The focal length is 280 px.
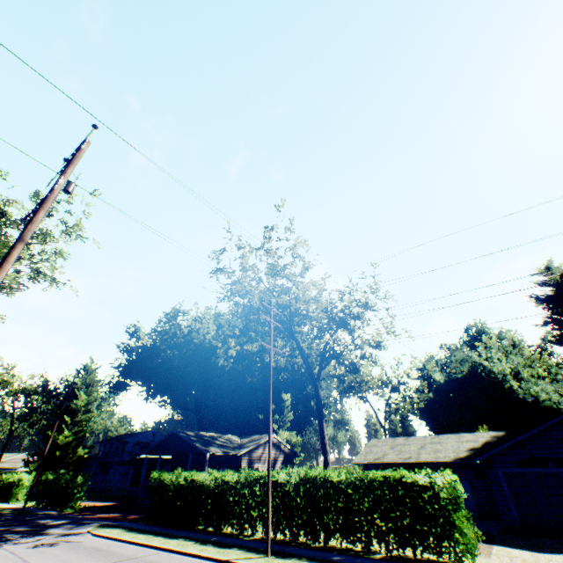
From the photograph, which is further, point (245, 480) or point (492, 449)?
point (492, 449)

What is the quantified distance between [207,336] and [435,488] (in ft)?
174

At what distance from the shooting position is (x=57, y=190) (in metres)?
7.91

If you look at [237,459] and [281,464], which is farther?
[281,464]

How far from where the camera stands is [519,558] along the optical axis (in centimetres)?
1141

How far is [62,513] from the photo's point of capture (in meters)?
24.3

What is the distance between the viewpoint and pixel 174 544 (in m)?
13.6

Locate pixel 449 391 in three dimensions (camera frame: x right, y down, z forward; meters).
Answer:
(28.89, 19.03, 48.53)

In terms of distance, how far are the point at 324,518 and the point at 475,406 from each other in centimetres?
4439

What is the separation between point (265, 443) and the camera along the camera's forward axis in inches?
1344

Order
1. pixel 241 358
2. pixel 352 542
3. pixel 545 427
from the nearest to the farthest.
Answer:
pixel 352 542
pixel 545 427
pixel 241 358

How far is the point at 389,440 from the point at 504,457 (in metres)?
13.5

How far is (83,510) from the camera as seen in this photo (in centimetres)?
2586

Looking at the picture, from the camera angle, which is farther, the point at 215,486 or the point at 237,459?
the point at 237,459

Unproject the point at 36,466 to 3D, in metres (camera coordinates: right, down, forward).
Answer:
(-31.36, 23.70, 36.03)

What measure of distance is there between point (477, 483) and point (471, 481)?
1.09ft

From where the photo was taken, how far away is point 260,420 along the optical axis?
52188 mm

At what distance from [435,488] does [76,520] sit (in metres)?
24.6

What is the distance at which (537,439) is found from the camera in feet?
56.0

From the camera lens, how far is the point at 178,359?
196ft

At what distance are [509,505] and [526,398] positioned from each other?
107ft

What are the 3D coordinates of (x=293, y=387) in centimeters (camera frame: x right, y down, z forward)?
(250, 2235, 5934)

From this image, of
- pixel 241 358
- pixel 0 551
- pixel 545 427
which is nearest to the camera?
pixel 0 551
